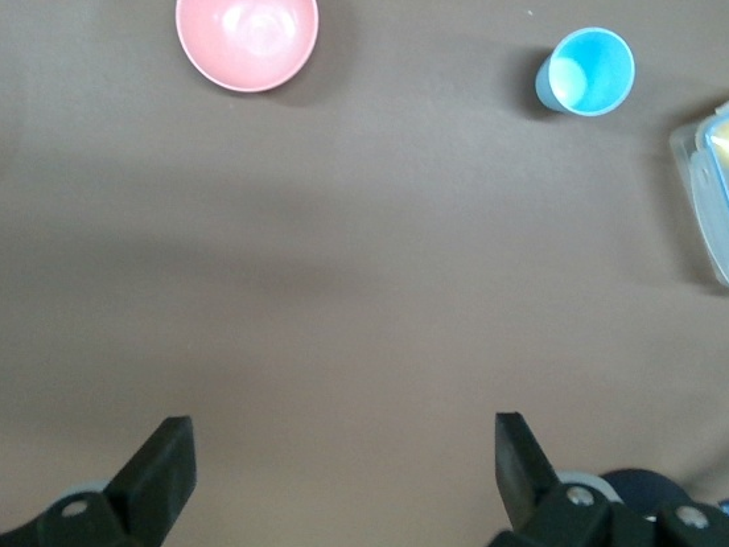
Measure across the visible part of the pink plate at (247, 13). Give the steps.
True span ≈ 13.5 cm
Edge pixels: (176, 17), (317, 17)
Span in the image = 317 − 176 = 141 px
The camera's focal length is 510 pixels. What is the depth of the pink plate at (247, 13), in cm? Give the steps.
Distance = focal length × true span ÷ span in the image = 510 × 13.5 ÷ 141 = 48.8 cm
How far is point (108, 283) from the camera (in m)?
0.58
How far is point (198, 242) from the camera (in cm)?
56.8
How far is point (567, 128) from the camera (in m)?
0.55
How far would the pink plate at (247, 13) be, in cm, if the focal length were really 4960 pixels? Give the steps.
Distance = focal length × true span ÷ span in the image = 4960 × 13.5 ÷ 141 = 474.9 cm
